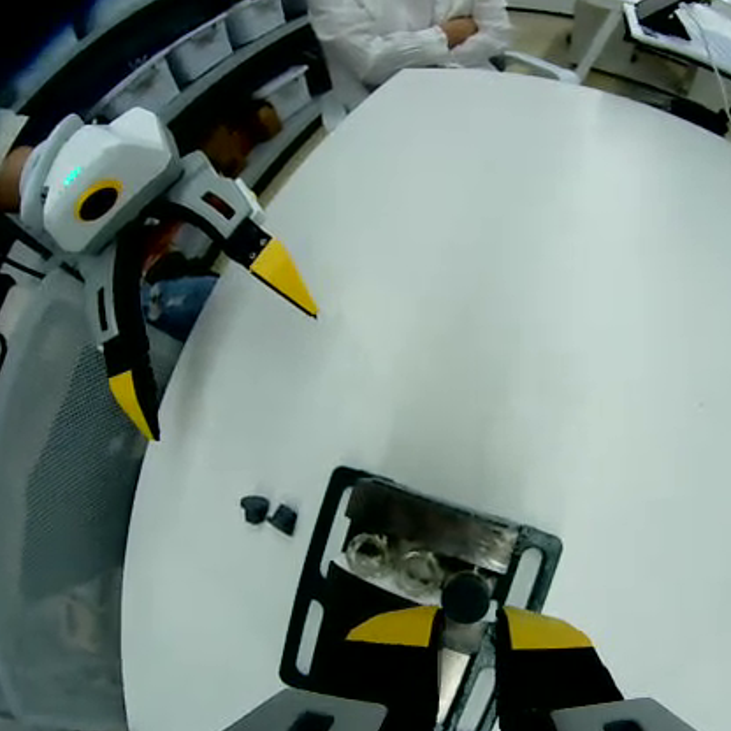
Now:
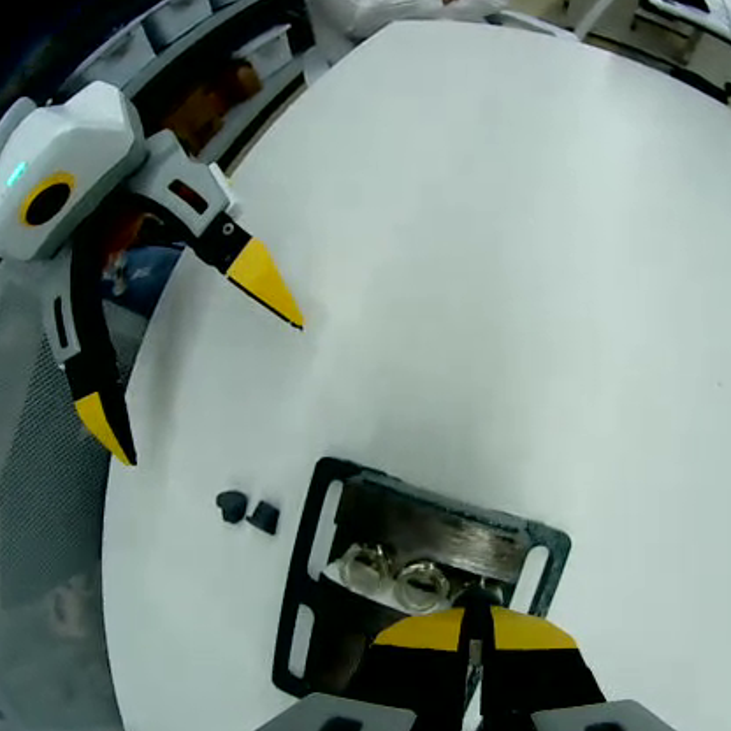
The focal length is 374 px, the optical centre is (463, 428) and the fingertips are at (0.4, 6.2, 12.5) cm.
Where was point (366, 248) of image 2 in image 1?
[380, 273]
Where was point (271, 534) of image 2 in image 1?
[288, 535]
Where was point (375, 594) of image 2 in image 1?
[377, 580]
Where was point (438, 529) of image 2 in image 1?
[437, 523]
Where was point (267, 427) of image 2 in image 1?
[289, 437]
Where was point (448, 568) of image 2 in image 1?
[445, 557]
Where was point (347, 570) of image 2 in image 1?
[353, 556]
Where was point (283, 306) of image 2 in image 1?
[298, 296]
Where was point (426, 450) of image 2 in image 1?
[430, 460]
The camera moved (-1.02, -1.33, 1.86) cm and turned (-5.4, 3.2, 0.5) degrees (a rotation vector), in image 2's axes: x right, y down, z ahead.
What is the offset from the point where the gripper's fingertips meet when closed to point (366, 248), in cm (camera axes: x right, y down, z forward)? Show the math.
In image 1: (380, 273)
Lens distortion: too large to triangulate
Estimated depth ≈ 19.9 cm
Right of the camera ≈ -5.8 cm
Down from the camera ≈ -10.8 cm
From the fingertips = (right, down, depth) − fingertips = (-5.8, -10.8, 19.9) − (0.4, 6.2, 12.5) = (-6.2, -17.0, 7.4) cm
Between the fingers? no
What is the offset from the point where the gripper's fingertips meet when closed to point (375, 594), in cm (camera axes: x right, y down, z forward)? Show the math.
In image 1: (377, 580)
Lens distortion: large, but it mostly cancels out here
With the camera's turn undone = (377, 580) rotated by (5.4, -3.2, -0.5) degrees = (359, 543)
Shift in y = 543 − 594 = -51 px
Pixels from centre = 543 − 428 = 115 px
Depth = (focal length × move down − pixels from centre × move ahead) / shift = (374 × (-1.33) − 115 × 1.86) / (-51) = (-497.42 − 213.9) / (-51) = -711.32 / (-51) = 13.9 cm
Right of the camera ≈ -3.6 cm
Down from the camera ≈ 6.8 cm
From the fingertips = (right, down, depth) − fingertips = (-3.6, 6.8, 13.9) − (0.4, 6.2, 12.5) = (-4.0, 0.6, 1.4) cm
Between the fingers? maybe
